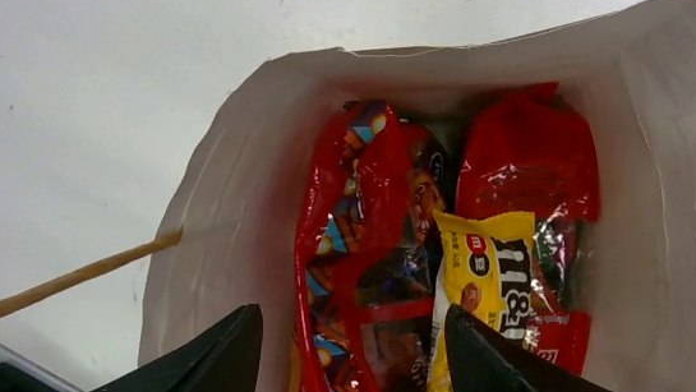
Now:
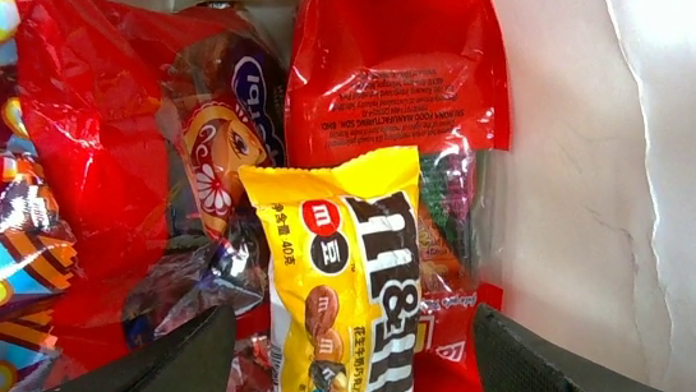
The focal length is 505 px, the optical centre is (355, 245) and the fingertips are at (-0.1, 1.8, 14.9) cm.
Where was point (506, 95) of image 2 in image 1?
[597, 186]
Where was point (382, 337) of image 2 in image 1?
[505, 324]
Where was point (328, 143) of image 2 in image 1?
[481, 205]
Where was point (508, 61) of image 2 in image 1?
[599, 166]
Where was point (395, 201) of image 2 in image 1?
[518, 243]
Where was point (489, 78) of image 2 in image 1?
[586, 175]
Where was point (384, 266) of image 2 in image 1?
[510, 279]
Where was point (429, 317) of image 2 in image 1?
[536, 326]
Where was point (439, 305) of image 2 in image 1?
[542, 320]
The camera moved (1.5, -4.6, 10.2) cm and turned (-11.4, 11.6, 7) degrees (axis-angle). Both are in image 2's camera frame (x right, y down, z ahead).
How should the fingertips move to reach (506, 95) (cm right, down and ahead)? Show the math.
Same point in image 1: (597, 186)
Lens distortion: small, but the shift is too small to rely on once the turn is undone
Estimated depth ≈ 15.4 cm
Right of the camera = (x − centre x) × depth / focal length = (506 − 355) × 15.4 / 505 = 4.6 cm
Down from the camera = (y − centre y) × depth / focal length = (95 − 245) × 15.4 / 505 = -4.6 cm
From the fingertips = (right, down, depth) − fingertips = (4.6, -4.6, 15.4) − (-0.1, 1.8, 14.9) = (4.7, -6.4, 0.5) cm
Between the fingers? no
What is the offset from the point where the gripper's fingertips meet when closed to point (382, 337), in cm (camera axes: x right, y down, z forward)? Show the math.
Same point in image 1: (505, 324)
Lens distortion: small
With the camera's turn undone = (505, 324) rotated by (11.4, -11.6, -7) degrees = (400, 210)
Disparity in y = 210 − 337 = -127 px
Pixels from centre = 210 − 245 = -35 px
Depth = (focal length × move down − pixels from centre × move ahead) / disparity = (505 × (-4.6) − (-35) × 10.2) / (-127) = (-2323 − (-357)) / (-127) = -1966 / (-127) = 15.5 cm
Right of the camera = (x − centre x) × depth / focal length = (382 − 355) × 15.5 / 505 = 0.8 cm
Down from the camera = (y − centre y) × depth / focal length = (337 − 245) × 15.5 / 505 = 2.8 cm
From the fingertips = (right, down, depth) − fingertips = (0.8, 2.8, 15.5) − (-0.1, 1.8, 14.9) = (0.9, 1.0, 0.6) cm
Between the fingers? maybe
